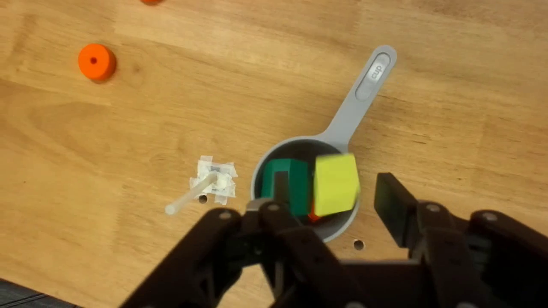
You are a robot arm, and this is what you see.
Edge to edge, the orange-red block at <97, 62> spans 3.9 centimeters.
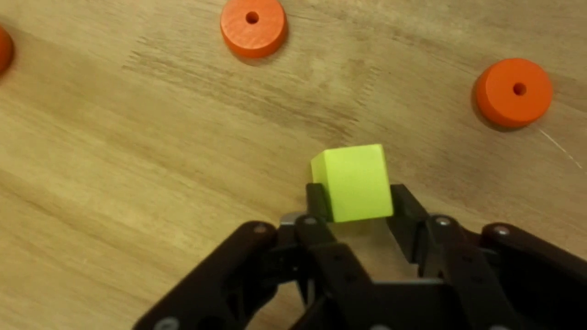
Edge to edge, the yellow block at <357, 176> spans 3.0 centimeters.
